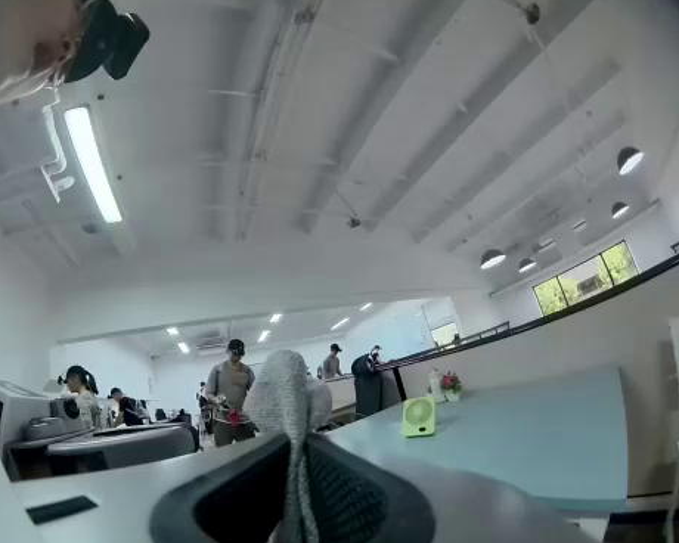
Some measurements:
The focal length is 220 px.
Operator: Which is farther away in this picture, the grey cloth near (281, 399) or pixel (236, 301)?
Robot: Pixel (236, 301), by depth.
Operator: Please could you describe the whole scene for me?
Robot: This is a bright, white-walled indoor space with a beamed ceiling, long light fixtures and hanging lamps. Several people are standing or working in the background, some wearing caps. In the foreground there is a grey textured cloth at the gripper, and a pale blue-green surface to the right holds a small yellow-green device and some red flowers.
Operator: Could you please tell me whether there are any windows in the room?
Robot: Yes, there are windows on the right side with greenery visible outside.
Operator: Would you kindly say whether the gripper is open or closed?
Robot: Closed on a grey cloth.
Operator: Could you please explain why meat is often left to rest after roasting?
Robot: Resting helps the meat hold on to its juices, so it stays moist when it is sliced.
